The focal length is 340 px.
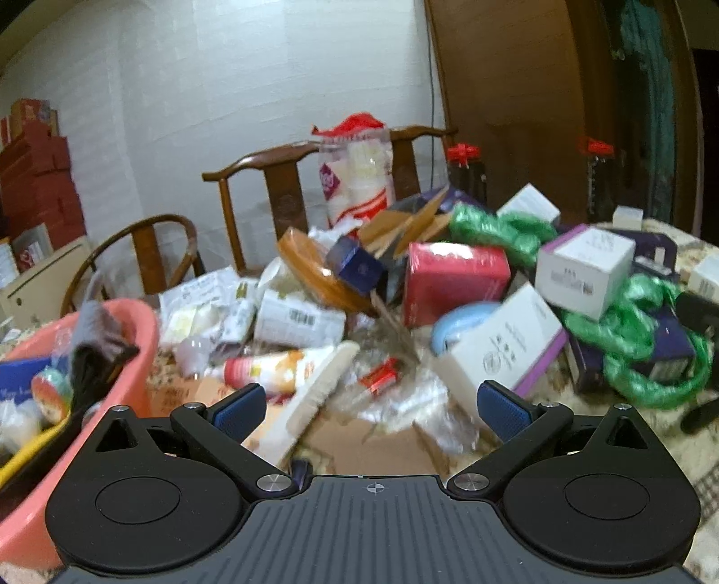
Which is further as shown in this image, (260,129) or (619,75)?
(260,129)

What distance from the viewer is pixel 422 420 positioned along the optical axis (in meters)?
0.239

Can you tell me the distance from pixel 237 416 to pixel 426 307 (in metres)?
0.231

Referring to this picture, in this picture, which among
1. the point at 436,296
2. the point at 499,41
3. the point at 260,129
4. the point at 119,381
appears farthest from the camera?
the point at 260,129

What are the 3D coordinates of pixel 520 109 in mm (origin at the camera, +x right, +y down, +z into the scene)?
(491, -634, 910)

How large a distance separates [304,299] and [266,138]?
1.176 meters

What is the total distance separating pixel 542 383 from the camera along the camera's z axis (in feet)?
0.829

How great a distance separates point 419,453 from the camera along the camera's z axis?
21.1cm

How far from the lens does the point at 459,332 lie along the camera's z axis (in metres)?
0.286

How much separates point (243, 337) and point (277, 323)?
43 millimetres

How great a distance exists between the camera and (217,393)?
0.260m

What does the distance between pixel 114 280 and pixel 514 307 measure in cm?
173.1

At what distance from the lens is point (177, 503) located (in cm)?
4.6

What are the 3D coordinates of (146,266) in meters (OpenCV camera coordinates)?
(-0.997, -0.146, 1.221)

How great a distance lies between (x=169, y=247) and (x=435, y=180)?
4.105 ft

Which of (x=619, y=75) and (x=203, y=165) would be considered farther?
(x=203, y=165)

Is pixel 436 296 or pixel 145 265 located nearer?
pixel 436 296

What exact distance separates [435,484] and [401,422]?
189 mm

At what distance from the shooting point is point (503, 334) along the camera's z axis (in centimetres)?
23.6

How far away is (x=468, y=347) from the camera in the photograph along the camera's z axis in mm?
223

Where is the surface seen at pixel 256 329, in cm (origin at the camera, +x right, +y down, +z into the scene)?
(-10.9, 2.8, 29.9)

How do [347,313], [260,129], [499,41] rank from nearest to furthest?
[347,313] → [499,41] → [260,129]

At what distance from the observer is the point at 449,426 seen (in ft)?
0.753
